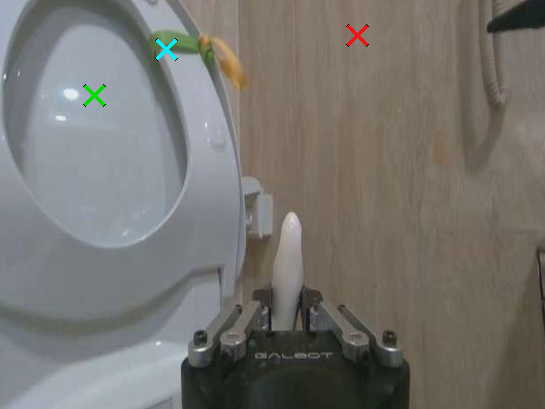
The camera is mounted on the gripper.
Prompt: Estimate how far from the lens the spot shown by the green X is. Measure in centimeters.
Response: about 41.3 centimeters

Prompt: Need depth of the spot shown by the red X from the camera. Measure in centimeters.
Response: about 65.4 centimeters

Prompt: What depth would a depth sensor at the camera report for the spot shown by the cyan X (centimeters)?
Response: about 45.7 centimeters

